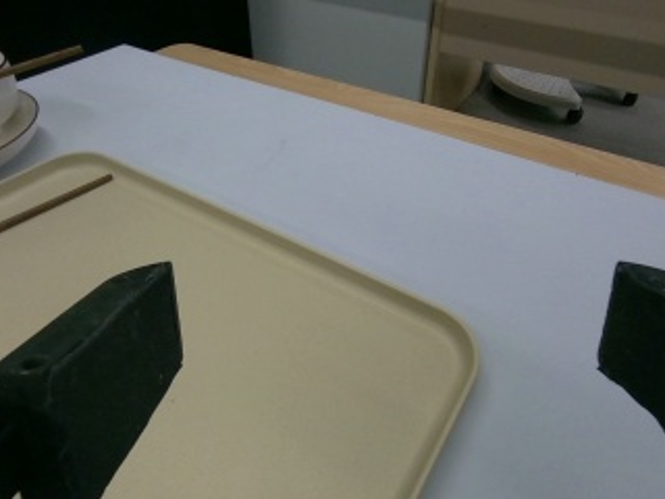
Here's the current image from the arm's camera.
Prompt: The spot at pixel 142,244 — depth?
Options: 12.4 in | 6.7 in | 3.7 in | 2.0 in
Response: 12.4 in

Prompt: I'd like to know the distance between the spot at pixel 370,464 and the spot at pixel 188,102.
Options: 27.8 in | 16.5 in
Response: 16.5 in

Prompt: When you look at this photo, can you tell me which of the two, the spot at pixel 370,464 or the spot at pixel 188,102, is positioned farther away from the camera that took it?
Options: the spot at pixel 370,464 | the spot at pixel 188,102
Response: the spot at pixel 188,102

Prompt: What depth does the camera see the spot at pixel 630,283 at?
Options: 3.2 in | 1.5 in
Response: 3.2 in

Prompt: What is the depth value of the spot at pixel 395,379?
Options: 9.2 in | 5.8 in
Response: 9.2 in

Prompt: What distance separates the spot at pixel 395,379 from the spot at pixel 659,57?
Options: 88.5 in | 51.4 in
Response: 51.4 in

